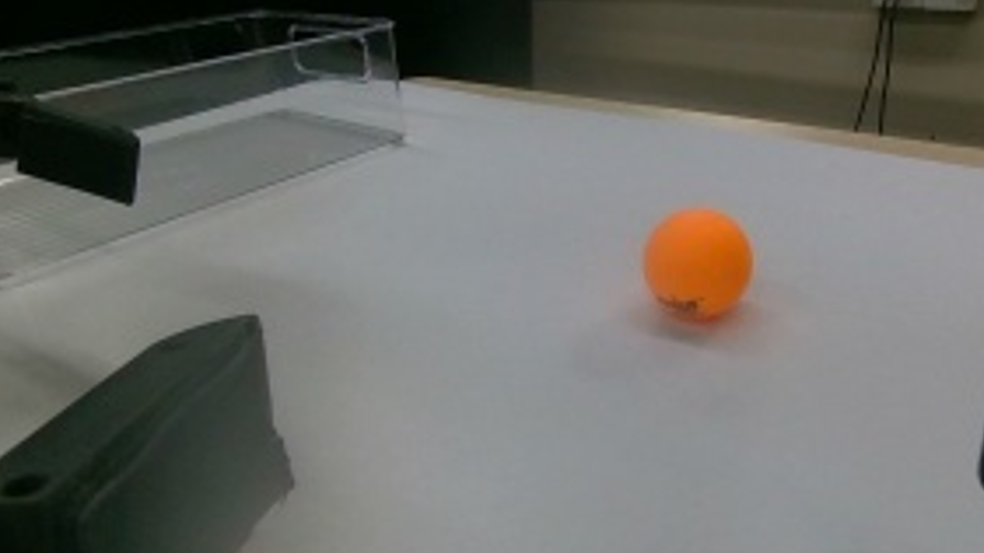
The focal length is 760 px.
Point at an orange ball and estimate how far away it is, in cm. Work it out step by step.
Position in the image: (698, 250)
Endpoints: (698, 208), (698, 316)
Size in the image = 316 − 208 = 108 px
Real size ≈ 3.9 cm
Distance from the camera = focal length × real size ÷ size in the image = 760 × 3.9 ÷ 108 = 27.4 cm
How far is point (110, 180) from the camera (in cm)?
24.7
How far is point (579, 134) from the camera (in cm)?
50.0
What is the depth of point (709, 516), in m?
0.198
